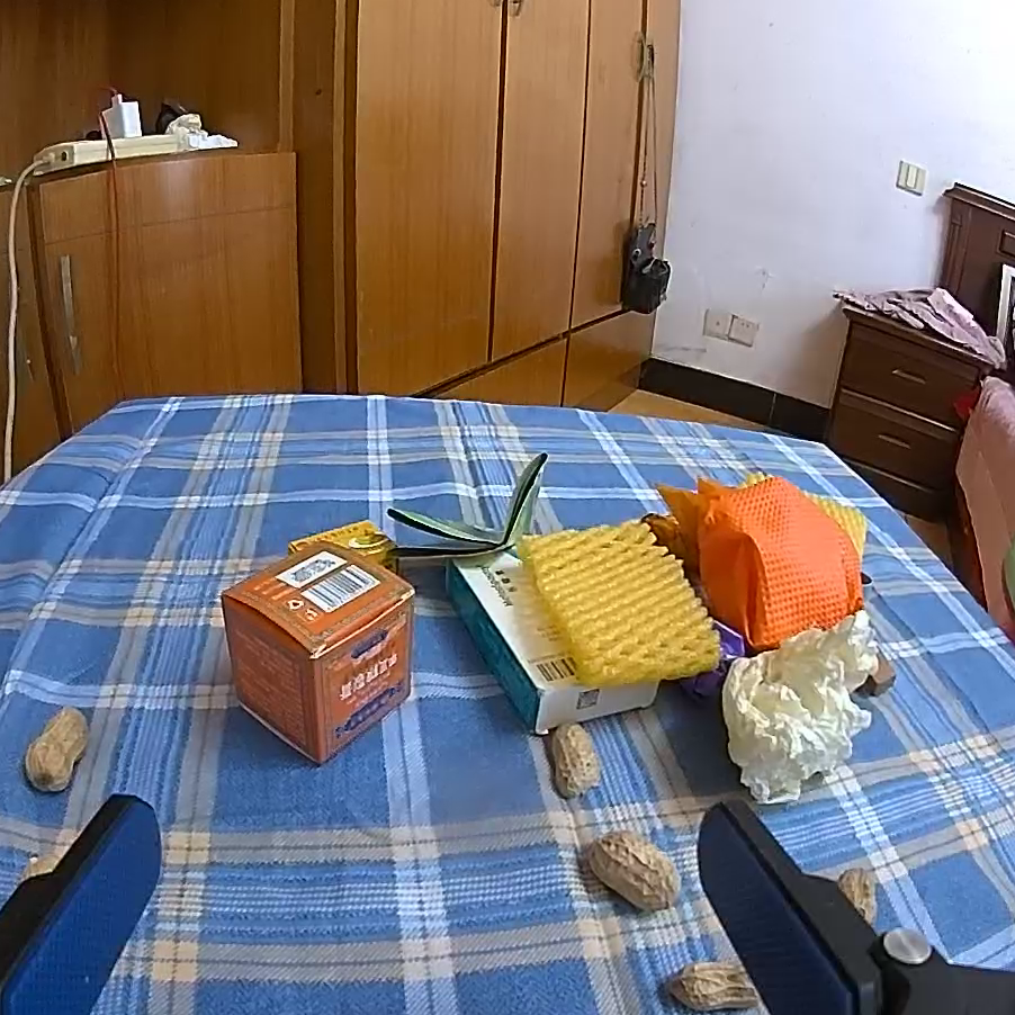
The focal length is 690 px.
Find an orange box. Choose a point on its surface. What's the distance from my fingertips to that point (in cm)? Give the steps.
Where the fingertips would meet: at (430, 790), depth ≈ 13.1 cm
Orange box: at (319, 629), depth ≈ 19.4 cm
Ahead = object depth - fingertip depth = 19.4 - 13.1 = 6.3 cm
Right of the fingertips ≈ -3.2 cm
Down from the fingertips ≈ -2.9 cm
Total distance = √(ahead² + right² + down²) = √(6.3² + (-3.2)² + (-2.9)²) = 7.6 cm
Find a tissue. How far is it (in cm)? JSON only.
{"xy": [793, 716], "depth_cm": 18.8}
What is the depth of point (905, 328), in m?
1.41
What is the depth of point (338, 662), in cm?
19.7
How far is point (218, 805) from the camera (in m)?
0.20
